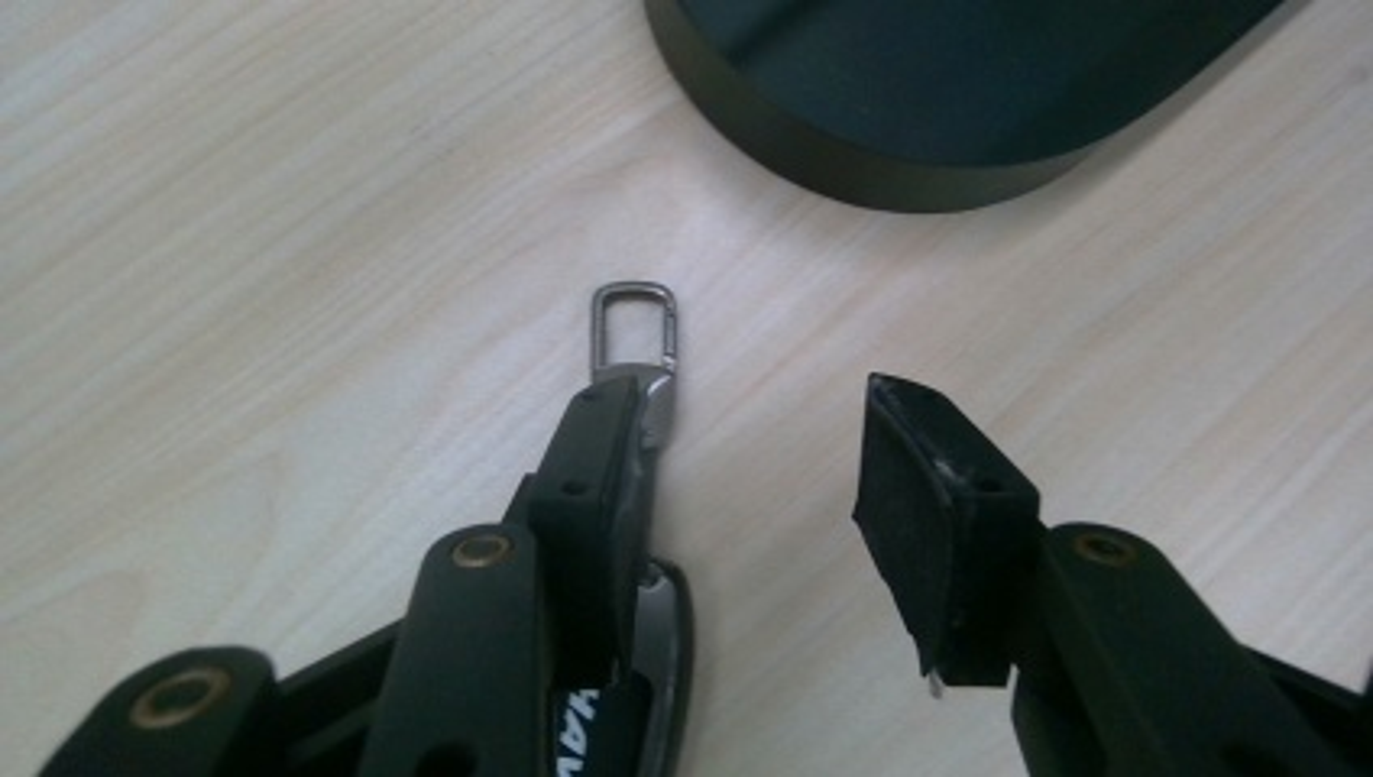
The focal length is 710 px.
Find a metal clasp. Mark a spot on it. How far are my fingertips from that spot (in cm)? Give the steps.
Where the fingertips would meet: pixel (746, 435), depth ≈ 11.4 cm
Metal clasp: pixel (655, 296), depth ≈ 17.8 cm
Ahead = object depth − fingertip depth = 17.8 − 11.4 = 6.4 cm
Right of the fingertips ≈ -1.7 cm
Down from the fingertips ≈ -3.1 cm
Straight-line distance = √(ahead² + right² + down²) = √(6.4² + (-1.7)² + (-3.1)²) = 7.3 cm
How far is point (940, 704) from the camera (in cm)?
17.1
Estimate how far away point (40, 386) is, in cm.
17.2
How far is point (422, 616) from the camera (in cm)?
6.2
